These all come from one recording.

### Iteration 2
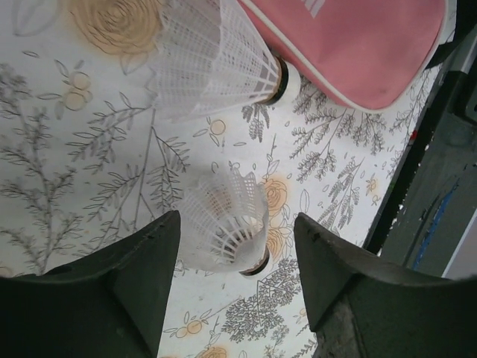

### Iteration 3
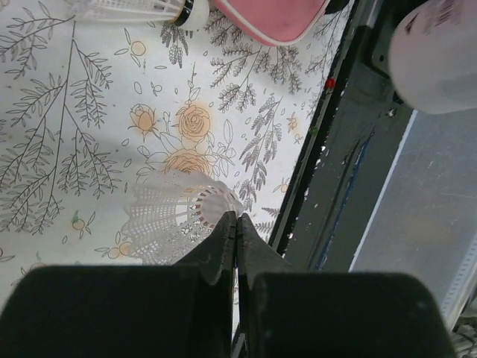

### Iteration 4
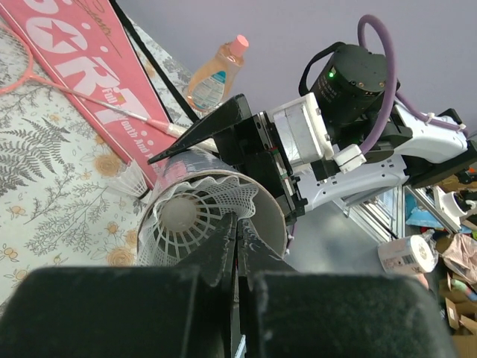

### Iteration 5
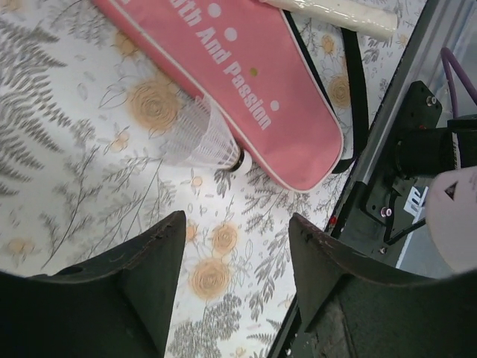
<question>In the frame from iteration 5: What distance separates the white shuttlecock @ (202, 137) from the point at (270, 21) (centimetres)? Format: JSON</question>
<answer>{"answer_cm": 15.1}</answer>
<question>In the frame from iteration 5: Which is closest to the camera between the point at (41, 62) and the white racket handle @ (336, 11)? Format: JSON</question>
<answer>{"answer": "point at (41, 62)"}</answer>
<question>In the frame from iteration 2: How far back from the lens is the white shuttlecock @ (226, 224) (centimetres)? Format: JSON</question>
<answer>{"answer_cm": 19.0}</answer>
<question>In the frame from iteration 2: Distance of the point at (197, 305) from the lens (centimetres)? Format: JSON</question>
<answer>{"answer_cm": 21.4}</answer>
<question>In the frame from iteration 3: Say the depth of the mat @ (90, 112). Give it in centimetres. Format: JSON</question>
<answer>{"answer_cm": 19.4}</answer>
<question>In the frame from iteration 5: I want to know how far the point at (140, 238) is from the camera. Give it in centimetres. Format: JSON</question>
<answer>{"answer_cm": 10.4}</answer>
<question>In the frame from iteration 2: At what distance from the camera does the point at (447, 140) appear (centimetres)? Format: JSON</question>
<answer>{"answer_cm": 26.1}</answer>
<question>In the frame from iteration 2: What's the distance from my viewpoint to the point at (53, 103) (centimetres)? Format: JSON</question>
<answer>{"answer_cm": 14.0}</answer>
